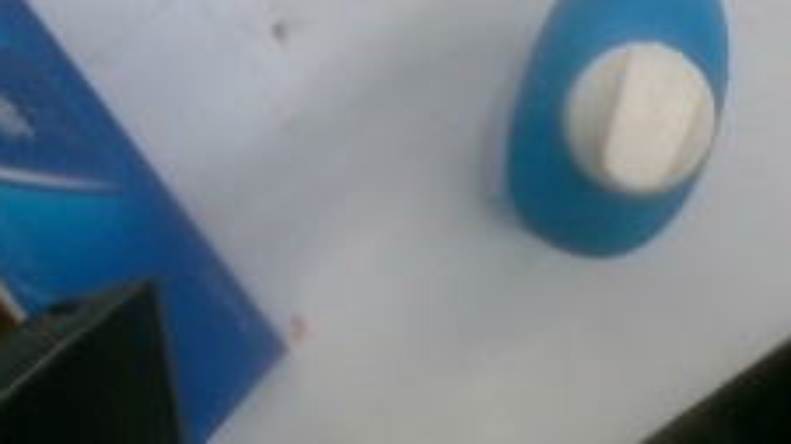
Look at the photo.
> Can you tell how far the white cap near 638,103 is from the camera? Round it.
Around 16 cm.
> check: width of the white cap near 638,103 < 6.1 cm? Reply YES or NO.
YES.
